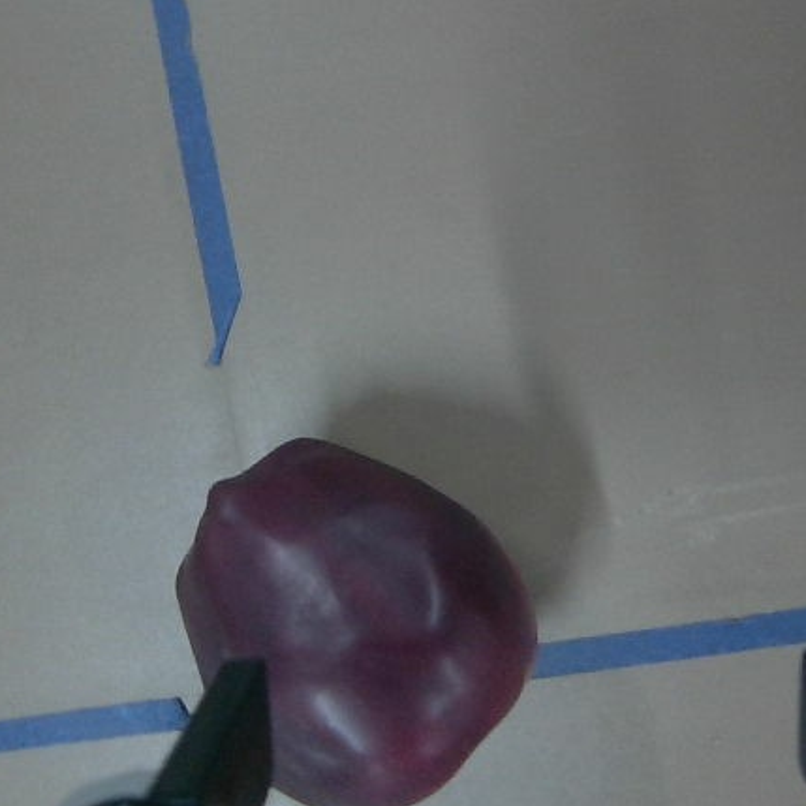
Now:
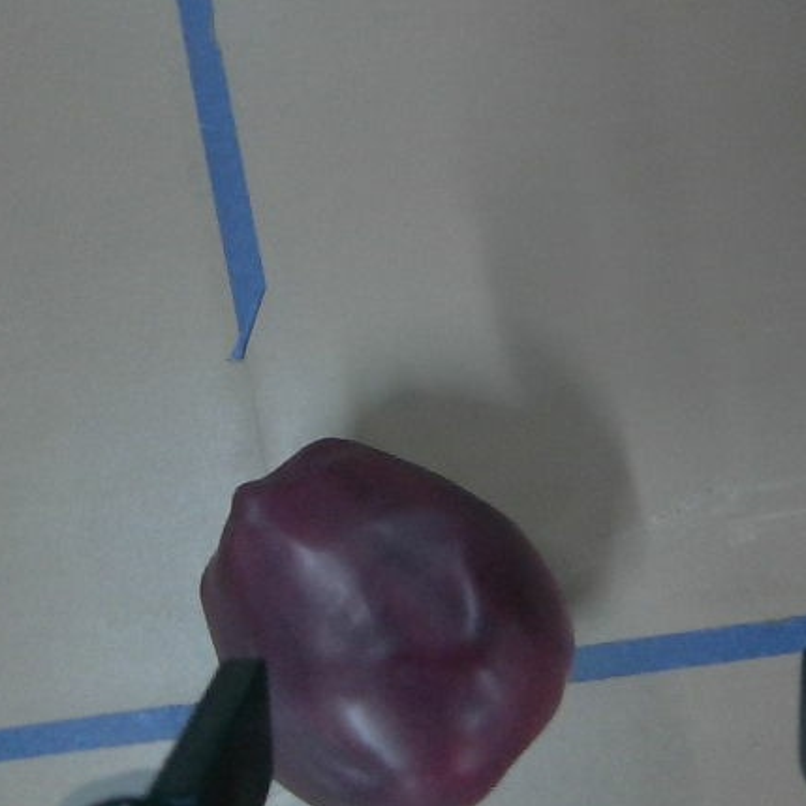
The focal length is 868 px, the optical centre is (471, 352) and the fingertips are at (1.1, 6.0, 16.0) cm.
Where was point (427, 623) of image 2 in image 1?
[392, 613]
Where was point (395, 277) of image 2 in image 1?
[371, 284]
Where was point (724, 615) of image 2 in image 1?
[684, 613]
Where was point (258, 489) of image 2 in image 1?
[232, 486]
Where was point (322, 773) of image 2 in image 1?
[291, 758]
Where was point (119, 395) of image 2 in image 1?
[100, 398]
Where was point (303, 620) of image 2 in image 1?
[274, 611]
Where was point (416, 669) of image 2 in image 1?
[381, 657]
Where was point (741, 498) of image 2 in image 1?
[705, 499]
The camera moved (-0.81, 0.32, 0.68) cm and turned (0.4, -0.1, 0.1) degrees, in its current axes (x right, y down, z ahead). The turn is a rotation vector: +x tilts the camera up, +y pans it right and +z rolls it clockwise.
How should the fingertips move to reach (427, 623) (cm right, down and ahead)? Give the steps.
In image 1: (392, 613)
Lens distortion: small
Without the rotation = (392, 613) rotated by (-0.4, 0.1, -0.1) degrees = (394, 620)
Parallax in x = 394 - 427 = -33 px
Pixels from centre = 394 - 471 = -77 px
Depth = (focal length * move right - pixels from centre * move ahead) / parallax = (868 * (-0.81) - (-77) * 0.68) / (-33) = (-703.08 - (-52.36)) / (-33) = -650.72 / (-33) = 19.7 cm
Right of the camera = (x - centre x) * depth / focal length = (427 - 471) * 19.7 / 868 = -1.0 cm
Down from the camera = (y - centre y) * depth / focal length = (623 - 352) * 19.7 / 868 = 6.2 cm
From the fingertips = (right, down, depth) - fingertips = (-1.0, 6.2, 19.7) - (1.1, 6.0, 16.0) = (-2.1, 0.2, 3.7) cm
Between the fingers? no
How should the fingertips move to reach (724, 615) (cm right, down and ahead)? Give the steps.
In image 1: (684, 613)
Lens distortion: small
Without the rotation = (684, 613) rotated by (-0.4, 0.1, -0.1) degrees = (687, 619)
Parallax in x = 687 - 724 = -37 px
Pixels from centre = 687 - 471 = 216 px
Depth = (focal length * move right - pixels from centre * move ahead) / parallax = (868 * (-0.81) - 216 * 0.68) / (-37) = (-703.08 - 146.88) / (-37) = -849.96 / (-37) = 23.0 cm
Right of the camera = (x - centre x) * depth / focal length = (724 - 471) * 23.0 / 868 = 6.7 cm
Down from the camera = (y - centre y) * depth / focal length = (615 - 352) * 23.0 / 868 = 7.0 cm
From the fingertips = (right, down, depth) - fingertips = (6.7, 7.0, 23.0) - (1.1, 6.0, 16.0) = (5.6, 1.0, 7.0) cm
Between the fingers? no
